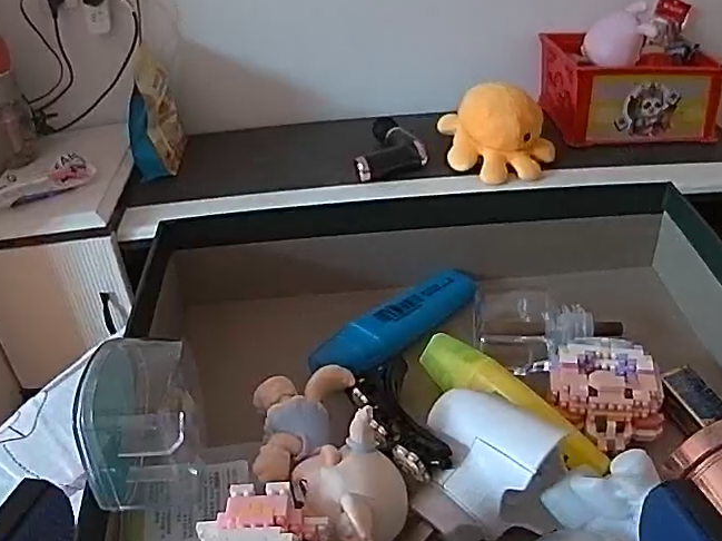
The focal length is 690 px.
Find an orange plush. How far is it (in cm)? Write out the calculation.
Position in the image: (498, 124)
Opposite edges: (449, 148), (541, 121)
Size in the image = sqrt((541 - 449)^2 + (148 - 121)^2) = 96 px
Actual size ≈ 16.5 cm
Depth = focal length * actual size / size in the image = 690 * 16.5 / 96 = 118.6 cm
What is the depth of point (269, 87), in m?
1.329
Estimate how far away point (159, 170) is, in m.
1.201
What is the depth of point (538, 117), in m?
1.121
